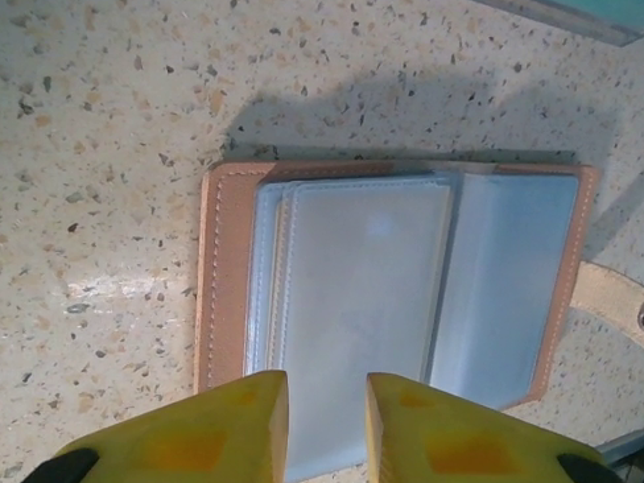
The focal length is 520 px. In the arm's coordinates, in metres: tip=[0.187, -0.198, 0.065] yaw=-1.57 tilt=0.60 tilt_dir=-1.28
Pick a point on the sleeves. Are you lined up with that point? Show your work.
Sleeves: pixel (359, 292)
Where the gripper would land, going straight down: (219, 292)
Offset right in the picture: about 0.040 m
Offset up in the picture: about -0.008 m
Picture right, in the arm's axes = (cos(yaw), sin(yaw)) = (cos(-1.57), sin(-1.57)) = (0.001, -1.000)
Picture up, in the arm's axes = (-sin(yaw), cos(yaw)) = (1.000, 0.001)
Move = offset right * picture right + offset up * picture up = 0.040 * (0.001, -1.000) + (-0.008) * (1.000, 0.001) = (-0.008, -0.040) m
Target = tip + move = (0.187, -0.198) + (-0.008, -0.040) = (0.179, -0.238) m
Distance to move = sqrt((-0.008)^2 + (-0.040)^2) = 0.041 m
Lined up (within 0.02 m)? 0.041 >= 0.02, so no
